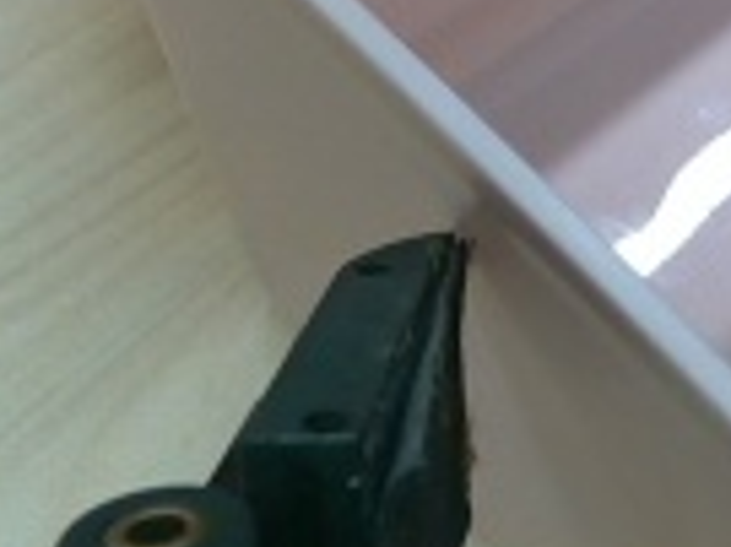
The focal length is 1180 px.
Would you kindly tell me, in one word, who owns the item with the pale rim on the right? Unknown
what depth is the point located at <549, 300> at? The point located at <549, 300> sits about 8.7 cm away.
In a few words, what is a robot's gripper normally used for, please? Grasping and holding objects
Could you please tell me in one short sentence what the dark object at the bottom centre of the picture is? It appears to be a black gripper finger.
